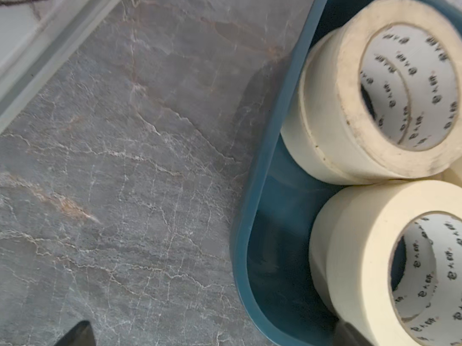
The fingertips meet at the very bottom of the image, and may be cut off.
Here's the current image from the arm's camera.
Follow the gripper's pointing line: does it get within 3 centimeters of the tray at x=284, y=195? Yes or no?
No
Compute the distance between the fingertips and the roll at x=434, y=323. Give it in cm. Answer in a sentence.
Measured at the fingertips, my distance to the roll at x=434, y=323 is 19.8 centimeters.
How far does the tray lie from the point of view of this shot (cm)? Answer in a sentence.
From where the picture was taken, the tray is about 24.7 centimeters away.
